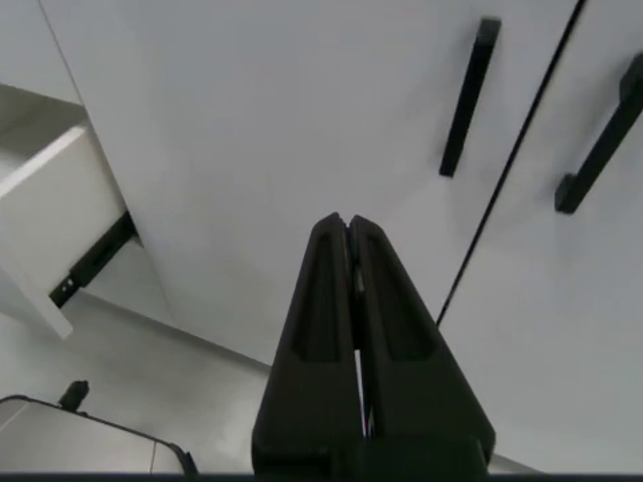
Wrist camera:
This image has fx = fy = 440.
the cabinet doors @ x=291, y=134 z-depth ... 37.0 centimeters
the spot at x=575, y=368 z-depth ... 47.1 centimeters
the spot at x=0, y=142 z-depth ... 68.2 centimeters
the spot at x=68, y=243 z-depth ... 49.7 centimeters
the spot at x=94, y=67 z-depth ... 39.1 centimeters
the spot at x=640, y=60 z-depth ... 24.3 centimeters
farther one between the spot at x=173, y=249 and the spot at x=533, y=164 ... the spot at x=173, y=249
